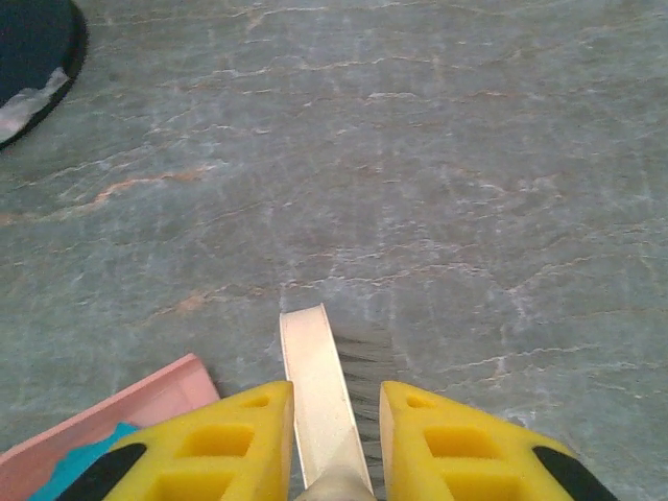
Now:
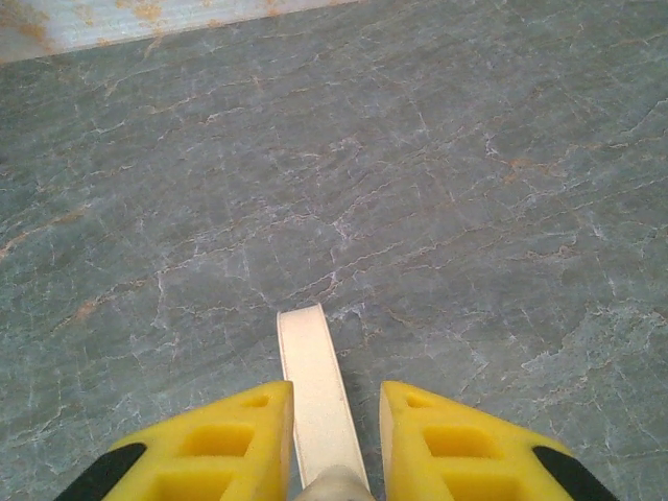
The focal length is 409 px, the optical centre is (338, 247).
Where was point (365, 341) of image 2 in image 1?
hidden
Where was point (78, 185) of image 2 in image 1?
[201, 137]
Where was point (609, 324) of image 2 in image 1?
out of view
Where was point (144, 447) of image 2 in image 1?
on the gripper
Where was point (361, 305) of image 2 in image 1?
[530, 414]
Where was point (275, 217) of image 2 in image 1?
[437, 258]
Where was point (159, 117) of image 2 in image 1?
[308, 76]
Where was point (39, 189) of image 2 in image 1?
[154, 128]
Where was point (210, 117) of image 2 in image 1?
[372, 95]
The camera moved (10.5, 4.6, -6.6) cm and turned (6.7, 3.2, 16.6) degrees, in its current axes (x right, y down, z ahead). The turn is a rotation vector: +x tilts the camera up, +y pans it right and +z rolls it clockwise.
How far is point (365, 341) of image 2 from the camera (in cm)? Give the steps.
In image 1: hidden, so can't triangulate
Estimated depth ≈ 27.6 cm
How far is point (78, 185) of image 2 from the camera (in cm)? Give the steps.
In image 1: (201, 137)
Lens distortion: small
Without the rotation = (201, 137) rotated by (-6.7, -3.2, -16.6) degrees = (159, 231)
Shift in x = 159 - 78 = 81 px
Pixels from centre = 159 - 338 = -179 px
Depth = (focal length × move right - pixels from centre × move ahead) / shift = (409 × 10.5 - (-179) × (-6.6)) / 81 = (4294.5 - 1181.4) / 81 = 3113.1 / 81 = 38.4 cm
